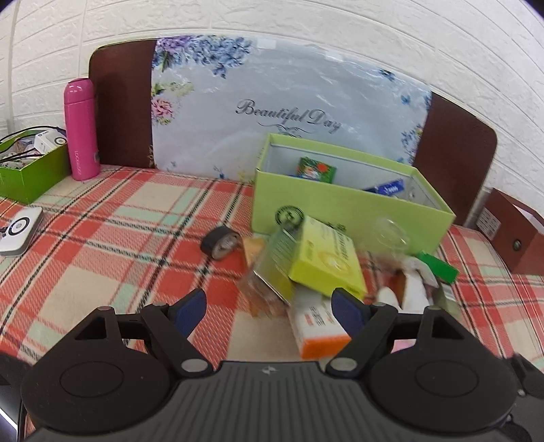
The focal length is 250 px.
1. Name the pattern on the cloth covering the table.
Plaid
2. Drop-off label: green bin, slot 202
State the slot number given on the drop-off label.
The slot number is 202.
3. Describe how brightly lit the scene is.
Bright and evenly lit
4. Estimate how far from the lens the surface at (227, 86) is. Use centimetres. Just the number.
35.7
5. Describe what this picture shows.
A pile of assorted items sits in front of a green-sided bin on a covered table, with a pink bottle to the left and dark gripper parts in the foreground.
